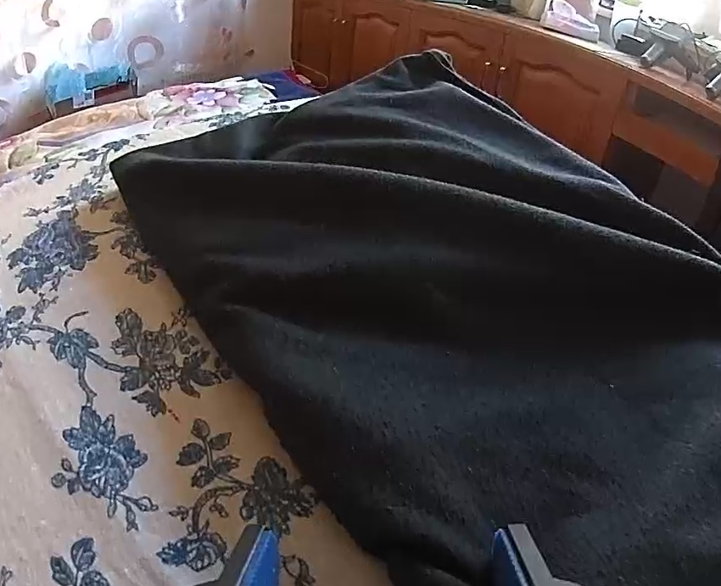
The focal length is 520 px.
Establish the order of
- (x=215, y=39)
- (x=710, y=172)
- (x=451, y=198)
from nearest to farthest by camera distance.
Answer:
(x=451, y=198) → (x=710, y=172) → (x=215, y=39)

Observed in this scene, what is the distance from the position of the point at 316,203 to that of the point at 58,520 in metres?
0.143

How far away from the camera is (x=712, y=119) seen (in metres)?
0.923

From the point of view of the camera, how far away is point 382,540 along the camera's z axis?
0.119 m

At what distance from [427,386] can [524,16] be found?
1665mm

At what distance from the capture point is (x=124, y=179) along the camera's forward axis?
253 millimetres

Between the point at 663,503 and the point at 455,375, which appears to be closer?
the point at 663,503

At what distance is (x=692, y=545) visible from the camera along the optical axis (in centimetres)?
10.4

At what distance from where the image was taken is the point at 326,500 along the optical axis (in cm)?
13.4

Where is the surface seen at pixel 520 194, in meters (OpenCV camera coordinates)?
(0.065, -0.043, 0.209)

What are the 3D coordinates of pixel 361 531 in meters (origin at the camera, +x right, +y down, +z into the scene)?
(0.000, 0.061, 0.124)

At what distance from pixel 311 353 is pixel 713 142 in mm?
1196

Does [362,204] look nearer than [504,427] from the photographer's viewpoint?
No

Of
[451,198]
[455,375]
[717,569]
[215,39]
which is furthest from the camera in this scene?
[215,39]

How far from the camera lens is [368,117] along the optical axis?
0.254 metres

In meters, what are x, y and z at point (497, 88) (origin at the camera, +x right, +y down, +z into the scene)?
(0.374, -0.600, 1.382)

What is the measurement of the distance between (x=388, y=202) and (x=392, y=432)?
3.62 inches

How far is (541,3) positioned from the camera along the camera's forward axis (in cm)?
139.7

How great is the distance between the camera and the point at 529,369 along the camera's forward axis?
6.16 inches

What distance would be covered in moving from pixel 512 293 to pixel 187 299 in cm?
12.2

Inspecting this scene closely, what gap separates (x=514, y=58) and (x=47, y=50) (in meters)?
1.570

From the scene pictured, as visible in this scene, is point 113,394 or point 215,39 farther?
point 215,39

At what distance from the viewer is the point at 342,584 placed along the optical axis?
0.382 feet
